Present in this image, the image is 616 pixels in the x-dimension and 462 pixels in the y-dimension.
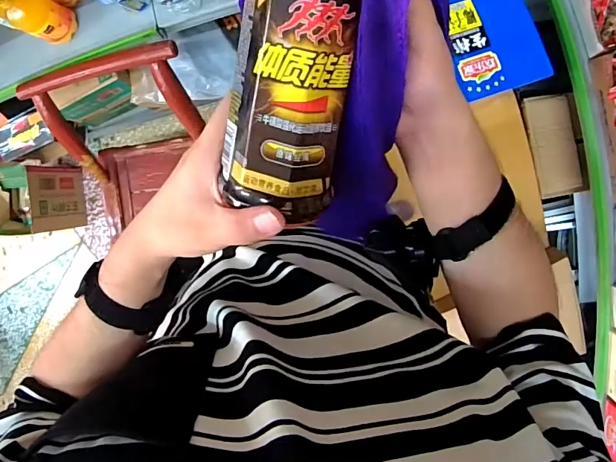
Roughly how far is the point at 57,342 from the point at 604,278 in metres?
0.937

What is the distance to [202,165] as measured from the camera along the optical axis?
0.270m

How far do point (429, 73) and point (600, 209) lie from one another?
746 mm

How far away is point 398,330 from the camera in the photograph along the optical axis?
1.059 feet

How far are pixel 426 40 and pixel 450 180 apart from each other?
105 mm

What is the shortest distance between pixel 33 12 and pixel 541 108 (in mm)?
1060

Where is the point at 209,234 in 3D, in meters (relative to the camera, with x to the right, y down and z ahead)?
(-0.059, 0.002, 0.270)

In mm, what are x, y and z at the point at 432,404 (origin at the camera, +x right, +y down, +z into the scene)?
(74, 98, 242)

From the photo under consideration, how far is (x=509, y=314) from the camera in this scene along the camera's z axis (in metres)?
0.312

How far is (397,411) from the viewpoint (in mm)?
238

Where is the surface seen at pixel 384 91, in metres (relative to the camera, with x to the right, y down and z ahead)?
(0.042, -0.072, 0.233)

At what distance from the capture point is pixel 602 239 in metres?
0.781

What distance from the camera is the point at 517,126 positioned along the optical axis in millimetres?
944

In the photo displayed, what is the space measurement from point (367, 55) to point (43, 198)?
3.917 ft

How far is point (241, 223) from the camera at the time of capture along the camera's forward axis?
248 mm

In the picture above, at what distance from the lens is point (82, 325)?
312 millimetres

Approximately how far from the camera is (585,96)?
741 mm
